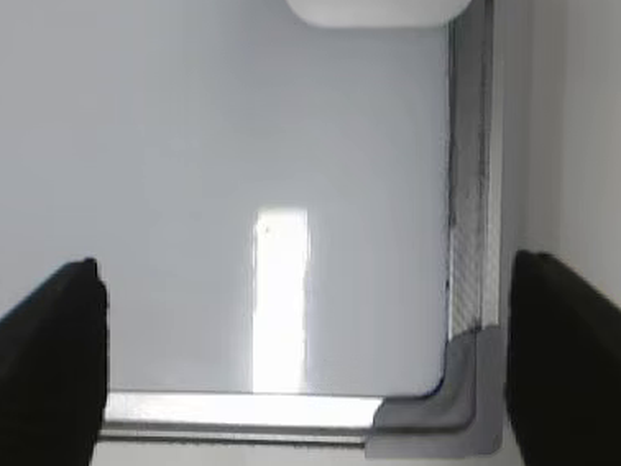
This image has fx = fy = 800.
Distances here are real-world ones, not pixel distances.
Question: From pixel (5,146), how far is pixel (406,122)? Roughly is fine. Tell me briefly.
Answer: Close to 143 millimeters.

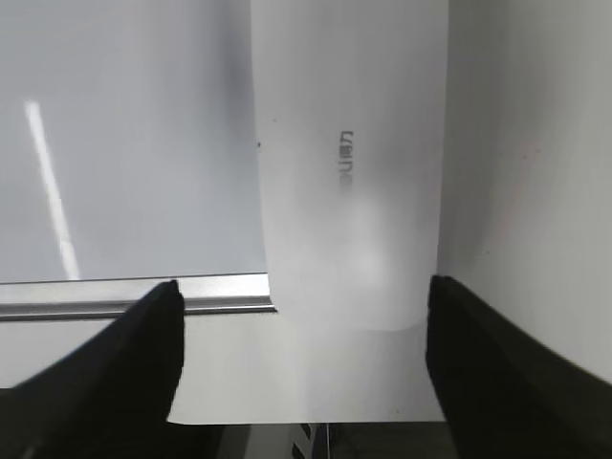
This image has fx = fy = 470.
Question: From pixel (557,75), how far is the eraser at (349,172)? Roughly is fine. Tell me briefly.
Answer: Close to 94 millimeters.

